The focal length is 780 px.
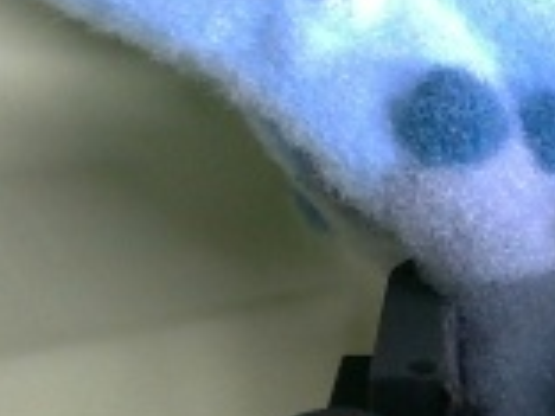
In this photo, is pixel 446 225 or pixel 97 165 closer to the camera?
pixel 446 225

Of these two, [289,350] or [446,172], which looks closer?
[446,172]

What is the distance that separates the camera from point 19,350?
0.131m

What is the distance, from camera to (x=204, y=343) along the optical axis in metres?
0.144

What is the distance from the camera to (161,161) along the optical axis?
0.145 meters

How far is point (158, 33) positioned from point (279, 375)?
0.264ft

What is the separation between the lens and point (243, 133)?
15.3 centimetres

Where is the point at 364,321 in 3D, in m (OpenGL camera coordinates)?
(0.018, -0.023, -0.158)

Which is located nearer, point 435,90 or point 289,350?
point 435,90

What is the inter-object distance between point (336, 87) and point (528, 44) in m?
0.028

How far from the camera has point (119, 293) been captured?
0.455ft

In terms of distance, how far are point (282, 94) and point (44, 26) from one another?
7.0 cm

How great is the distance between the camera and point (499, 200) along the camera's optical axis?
8.2 centimetres

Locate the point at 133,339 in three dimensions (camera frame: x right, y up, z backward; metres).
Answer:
(-0.023, -0.022, -0.139)

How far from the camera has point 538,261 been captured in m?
0.083

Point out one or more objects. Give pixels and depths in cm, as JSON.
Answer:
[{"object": "glove", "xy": [421, 72], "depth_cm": 8.4}]

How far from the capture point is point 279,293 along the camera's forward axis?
151 mm
